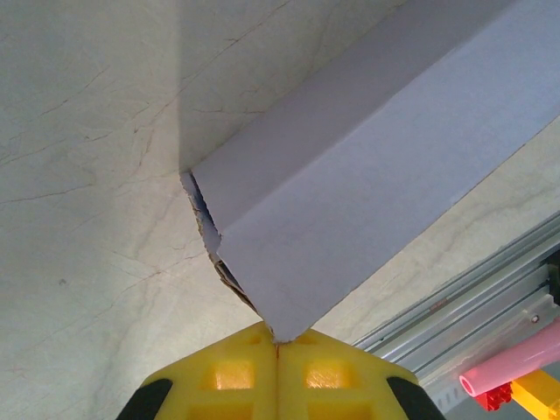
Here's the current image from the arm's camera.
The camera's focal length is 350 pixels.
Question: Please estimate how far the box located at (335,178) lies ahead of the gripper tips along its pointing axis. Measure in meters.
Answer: 0.017

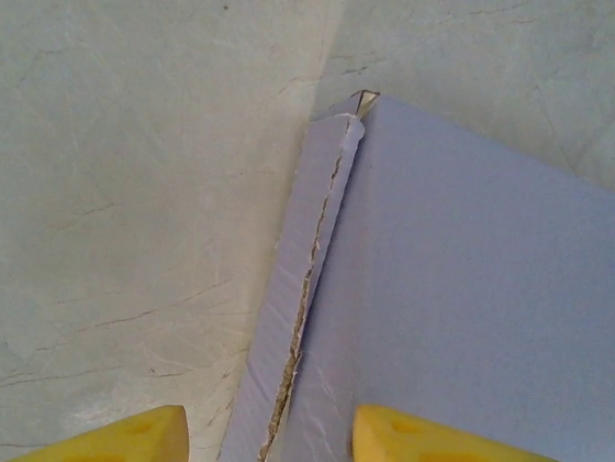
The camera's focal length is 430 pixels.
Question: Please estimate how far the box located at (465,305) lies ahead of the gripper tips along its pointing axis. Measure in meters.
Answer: 0.034

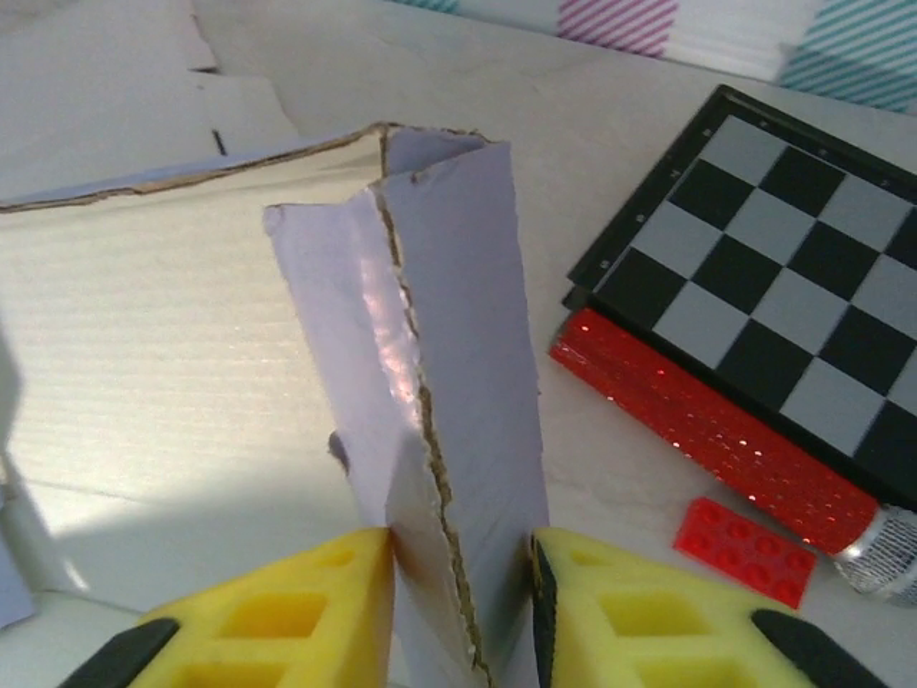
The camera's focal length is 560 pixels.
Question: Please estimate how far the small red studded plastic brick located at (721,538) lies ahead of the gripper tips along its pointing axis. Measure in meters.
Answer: 0.159

